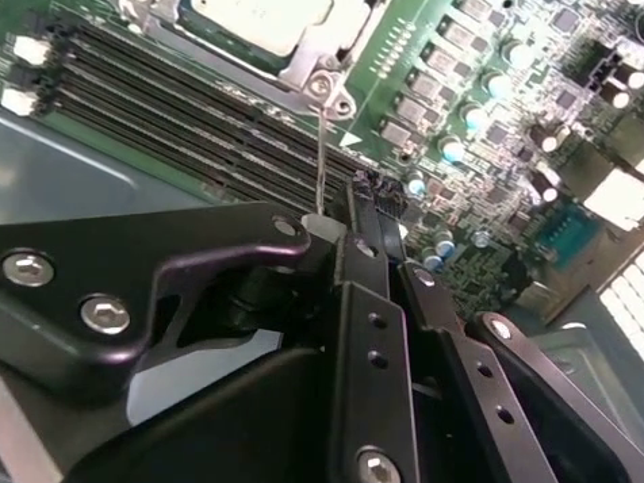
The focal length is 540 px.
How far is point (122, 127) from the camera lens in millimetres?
210

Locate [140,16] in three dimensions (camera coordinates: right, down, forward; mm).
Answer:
(-64, -80, 189)

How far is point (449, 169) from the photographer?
0.219 meters

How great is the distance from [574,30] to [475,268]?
0.345 ft

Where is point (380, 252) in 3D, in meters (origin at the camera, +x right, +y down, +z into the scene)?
(0.014, 0.003, 0.124)

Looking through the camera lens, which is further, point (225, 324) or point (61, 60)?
point (61, 60)

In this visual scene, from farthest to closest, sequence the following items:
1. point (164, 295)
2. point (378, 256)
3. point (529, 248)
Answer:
point (529, 248), point (378, 256), point (164, 295)

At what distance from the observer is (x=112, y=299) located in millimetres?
74

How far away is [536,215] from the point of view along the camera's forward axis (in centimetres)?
23.0

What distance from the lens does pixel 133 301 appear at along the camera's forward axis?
0.247 ft

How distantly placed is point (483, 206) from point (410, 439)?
0.172 metres

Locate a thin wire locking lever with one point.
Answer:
[321, 158]

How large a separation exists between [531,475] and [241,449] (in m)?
0.040

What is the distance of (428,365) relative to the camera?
100mm

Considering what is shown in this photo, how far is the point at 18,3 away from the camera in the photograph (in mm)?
190

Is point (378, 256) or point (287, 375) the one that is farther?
point (378, 256)

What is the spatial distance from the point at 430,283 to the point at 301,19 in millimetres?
109

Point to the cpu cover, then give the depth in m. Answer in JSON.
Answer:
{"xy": [338, 57], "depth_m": 0.195}

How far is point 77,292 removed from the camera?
7.2 centimetres
